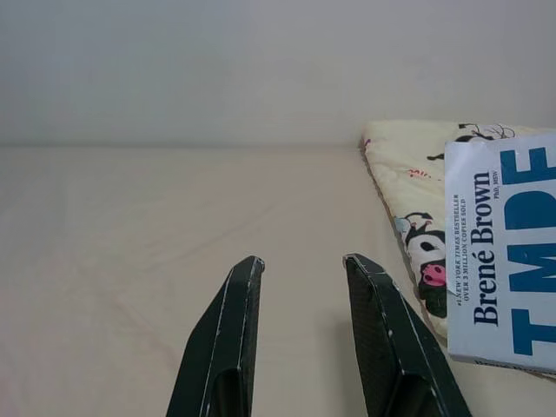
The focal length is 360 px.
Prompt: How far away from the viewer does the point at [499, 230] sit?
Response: 22.9 cm

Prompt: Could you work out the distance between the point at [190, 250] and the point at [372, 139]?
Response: 55.9 cm

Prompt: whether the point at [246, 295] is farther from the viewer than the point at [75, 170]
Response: no

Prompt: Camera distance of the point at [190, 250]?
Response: 67.4 cm

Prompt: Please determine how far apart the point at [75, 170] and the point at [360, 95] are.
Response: 74.7 cm

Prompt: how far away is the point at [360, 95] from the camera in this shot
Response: 93.9 cm

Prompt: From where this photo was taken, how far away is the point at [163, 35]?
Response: 84.6 cm

